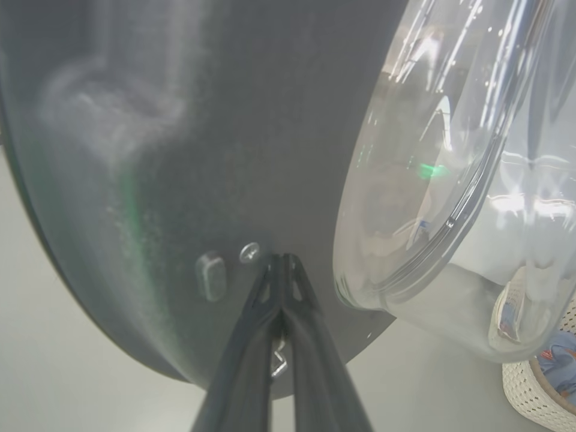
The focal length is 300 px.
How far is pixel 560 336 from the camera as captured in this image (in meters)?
0.451

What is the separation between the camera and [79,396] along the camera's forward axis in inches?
18.93

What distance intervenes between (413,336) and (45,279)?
0.780m

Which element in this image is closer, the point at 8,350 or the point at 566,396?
the point at 566,396

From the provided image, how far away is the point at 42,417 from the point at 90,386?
77 millimetres

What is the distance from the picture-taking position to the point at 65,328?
56.8 centimetres

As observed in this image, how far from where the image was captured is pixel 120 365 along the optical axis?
514 millimetres

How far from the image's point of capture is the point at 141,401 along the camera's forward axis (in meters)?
0.480

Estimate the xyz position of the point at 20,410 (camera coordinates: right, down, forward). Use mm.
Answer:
(-428, 313, 456)

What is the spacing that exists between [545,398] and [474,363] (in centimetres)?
14.4

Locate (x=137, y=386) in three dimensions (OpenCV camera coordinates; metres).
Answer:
(-0.252, 0.285, 0.495)

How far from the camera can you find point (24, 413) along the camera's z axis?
17.91 inches

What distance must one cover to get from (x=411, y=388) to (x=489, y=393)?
4.94 inches

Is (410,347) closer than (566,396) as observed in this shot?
No

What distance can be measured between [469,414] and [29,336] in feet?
2.585

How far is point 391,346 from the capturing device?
0.538 meters

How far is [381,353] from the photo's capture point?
0.533 m

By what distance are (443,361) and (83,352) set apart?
641 millimetres

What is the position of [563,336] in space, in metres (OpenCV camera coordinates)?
(0.435, 0.192, 0.451)

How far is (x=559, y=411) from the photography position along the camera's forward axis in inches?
13.94
